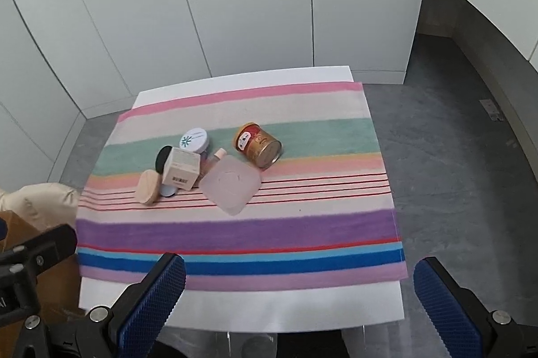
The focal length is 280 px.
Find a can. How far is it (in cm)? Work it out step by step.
Pixel: (258, 145)
Edges: (238, 131), (276, 160)
Span in the image = √((276 - 238)² + (160 - 131)²) = 48 px
Physical span ≈ 8.0 cm
Depth = focal length × physical span / span in the image = 280 × 8.0 / 48 = 46.7 cm
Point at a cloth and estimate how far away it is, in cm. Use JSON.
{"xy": [243, 236], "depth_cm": 40.8}
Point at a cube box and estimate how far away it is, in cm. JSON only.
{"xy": [181, 169], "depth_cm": 41.1}
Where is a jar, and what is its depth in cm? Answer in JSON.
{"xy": [194, 139], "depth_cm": 47.1}
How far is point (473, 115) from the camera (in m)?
1.108
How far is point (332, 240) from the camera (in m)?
0.397
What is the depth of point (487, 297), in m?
0.703
